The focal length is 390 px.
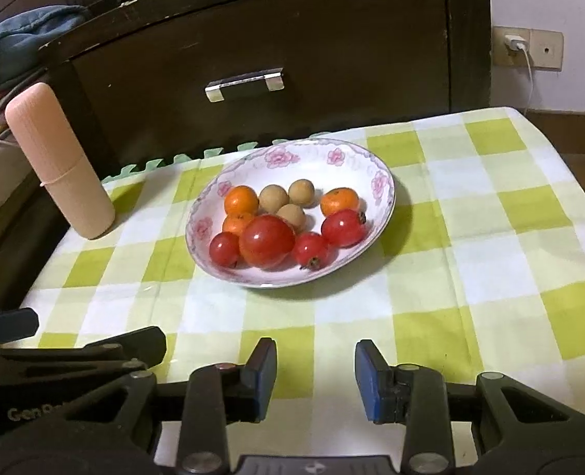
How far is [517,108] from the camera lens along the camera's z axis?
2.421 ft

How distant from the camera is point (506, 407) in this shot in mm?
66

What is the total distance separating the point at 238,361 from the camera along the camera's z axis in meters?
0.264

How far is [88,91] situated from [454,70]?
44.8 centimetres

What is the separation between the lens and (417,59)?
36.4cm

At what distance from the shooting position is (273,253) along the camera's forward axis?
28.7 centimetres

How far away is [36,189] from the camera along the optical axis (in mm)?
432

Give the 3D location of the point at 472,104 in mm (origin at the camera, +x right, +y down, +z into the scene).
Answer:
(201, -153, 385)

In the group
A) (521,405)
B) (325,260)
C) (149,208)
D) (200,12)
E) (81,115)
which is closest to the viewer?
(521,405)

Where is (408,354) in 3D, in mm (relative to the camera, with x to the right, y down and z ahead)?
(75, 76, 235)

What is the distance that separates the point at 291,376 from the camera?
24.6cm

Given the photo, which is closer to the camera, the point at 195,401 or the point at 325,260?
the point at 195,401

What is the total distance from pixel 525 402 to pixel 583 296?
21.6 cm

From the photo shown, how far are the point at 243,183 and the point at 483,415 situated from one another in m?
0.336

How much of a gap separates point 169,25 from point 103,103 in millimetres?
147

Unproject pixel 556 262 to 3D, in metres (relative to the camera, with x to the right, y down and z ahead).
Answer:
(0.200, 0.016, 0.244)

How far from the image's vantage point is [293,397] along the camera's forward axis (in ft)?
0.771

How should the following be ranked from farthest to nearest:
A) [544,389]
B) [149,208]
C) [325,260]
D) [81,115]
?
[81,115] > [149,208] > [325,260] > [544,389]

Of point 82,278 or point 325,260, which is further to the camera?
point 82,278

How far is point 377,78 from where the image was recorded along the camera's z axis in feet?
1.271

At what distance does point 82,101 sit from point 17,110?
16.8 cm

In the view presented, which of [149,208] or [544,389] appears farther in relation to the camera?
[149,208]

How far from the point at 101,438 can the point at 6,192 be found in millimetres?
459
